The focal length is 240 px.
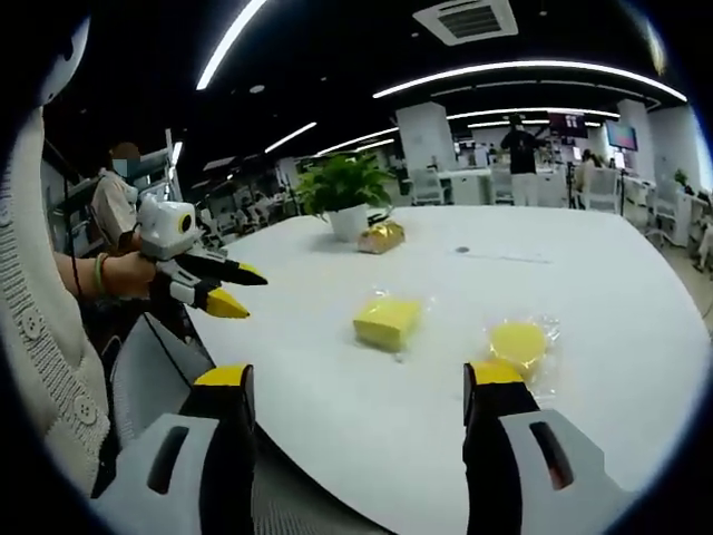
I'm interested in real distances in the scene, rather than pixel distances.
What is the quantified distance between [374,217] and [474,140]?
215.28 inches

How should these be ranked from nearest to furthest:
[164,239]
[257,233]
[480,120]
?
[164,239]
[257,233]
[480,120]

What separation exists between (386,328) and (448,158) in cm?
555.1

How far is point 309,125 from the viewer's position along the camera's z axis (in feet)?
15.34

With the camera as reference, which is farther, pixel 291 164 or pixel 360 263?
pixel 291 164

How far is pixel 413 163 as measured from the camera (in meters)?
5.07

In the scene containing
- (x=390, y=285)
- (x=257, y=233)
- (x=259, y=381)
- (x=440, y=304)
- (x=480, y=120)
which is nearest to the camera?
(x=259, y=381)

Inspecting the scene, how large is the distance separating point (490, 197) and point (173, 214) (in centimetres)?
345.6

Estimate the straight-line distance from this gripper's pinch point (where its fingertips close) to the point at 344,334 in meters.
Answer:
0.27

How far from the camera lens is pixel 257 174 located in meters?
5.14

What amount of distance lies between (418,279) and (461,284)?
0.10 metres

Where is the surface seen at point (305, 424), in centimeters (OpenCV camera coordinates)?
(-6.3, 19.4, 23.2)

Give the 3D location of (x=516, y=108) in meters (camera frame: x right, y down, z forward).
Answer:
(3.826, -3.756, 3.769)

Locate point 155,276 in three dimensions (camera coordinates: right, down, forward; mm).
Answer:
(-251, 16, 211)

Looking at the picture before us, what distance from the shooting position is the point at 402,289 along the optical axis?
0.49 meters

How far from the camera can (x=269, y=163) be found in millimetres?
5168

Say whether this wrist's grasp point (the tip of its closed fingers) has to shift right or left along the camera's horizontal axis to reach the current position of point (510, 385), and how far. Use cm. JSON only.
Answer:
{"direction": "right", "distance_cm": 5.1}

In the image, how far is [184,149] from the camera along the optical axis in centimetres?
351.7

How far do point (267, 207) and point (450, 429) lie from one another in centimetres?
549.3

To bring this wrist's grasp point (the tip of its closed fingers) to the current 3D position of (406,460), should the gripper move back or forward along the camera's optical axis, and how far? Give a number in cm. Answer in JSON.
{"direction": "forward", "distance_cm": 3.9}

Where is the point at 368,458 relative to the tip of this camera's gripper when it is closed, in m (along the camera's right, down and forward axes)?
(-0.001, 0.142, 0.050)

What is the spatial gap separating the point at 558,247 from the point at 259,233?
183.3 centimetres

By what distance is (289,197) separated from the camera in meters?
5.15

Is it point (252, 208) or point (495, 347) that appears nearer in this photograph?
point (495, 347)

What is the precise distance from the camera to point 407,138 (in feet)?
16.18

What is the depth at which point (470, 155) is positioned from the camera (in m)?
4.76

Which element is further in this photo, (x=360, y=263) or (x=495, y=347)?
(x=360, y=263)
